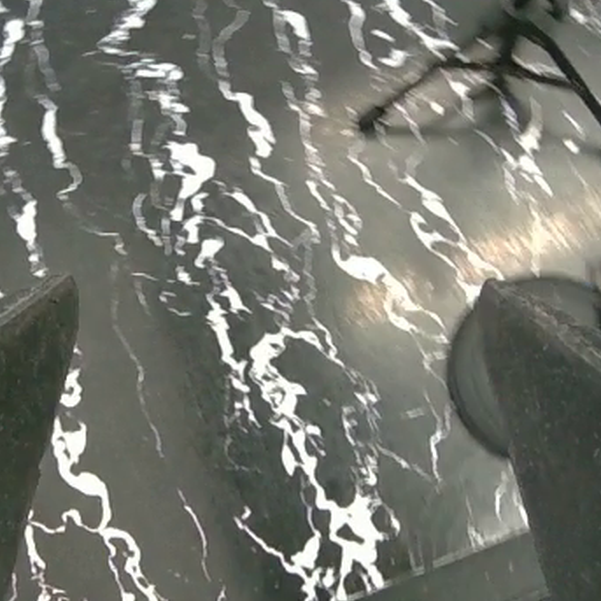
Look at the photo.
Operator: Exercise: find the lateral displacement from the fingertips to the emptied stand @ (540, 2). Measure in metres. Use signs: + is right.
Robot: +0.147
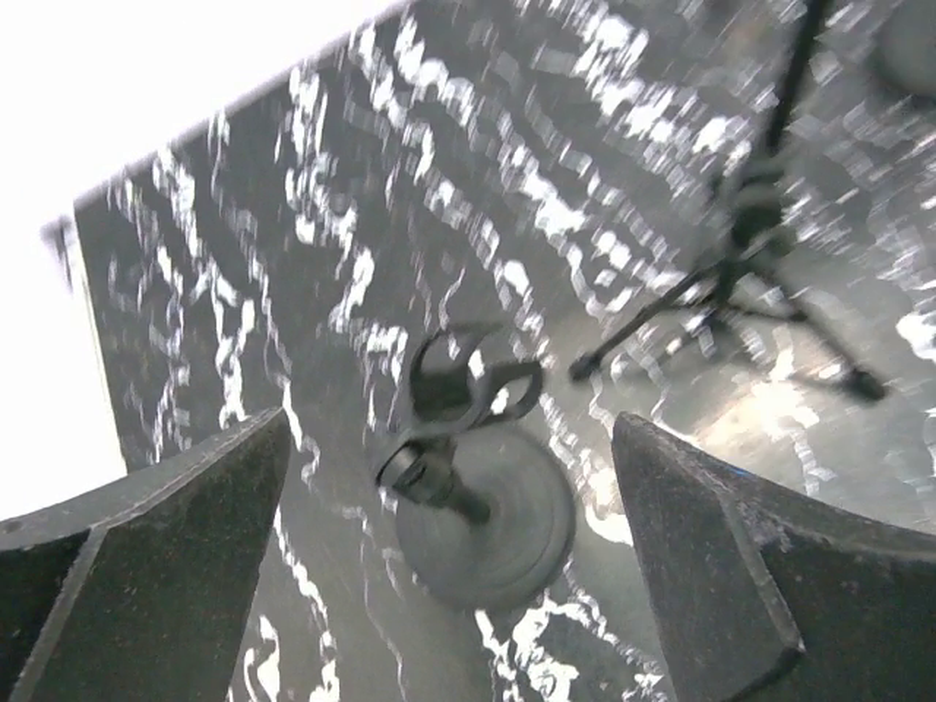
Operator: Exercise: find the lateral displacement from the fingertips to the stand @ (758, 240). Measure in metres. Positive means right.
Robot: +0.155
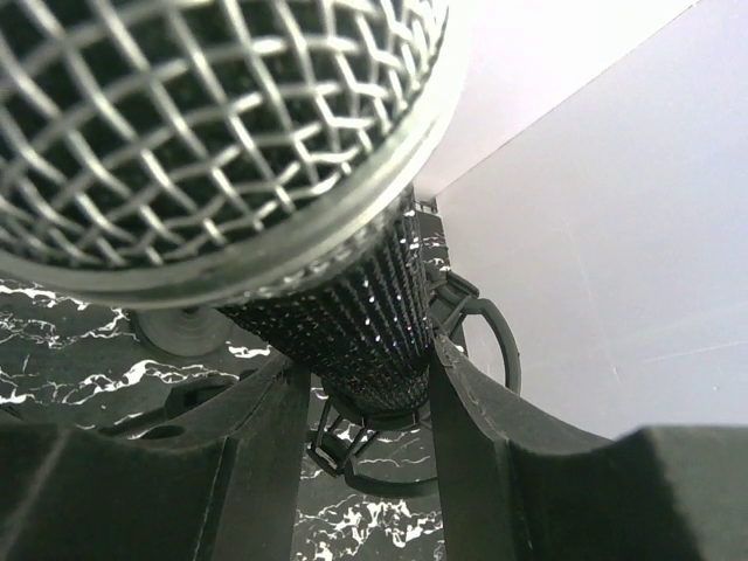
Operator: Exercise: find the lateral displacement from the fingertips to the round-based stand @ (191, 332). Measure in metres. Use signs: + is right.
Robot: -0.202
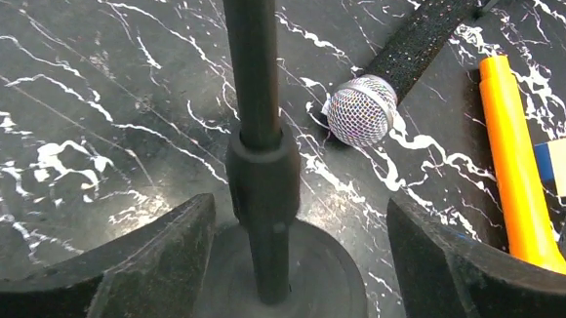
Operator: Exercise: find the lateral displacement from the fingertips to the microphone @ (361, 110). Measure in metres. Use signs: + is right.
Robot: +0.041
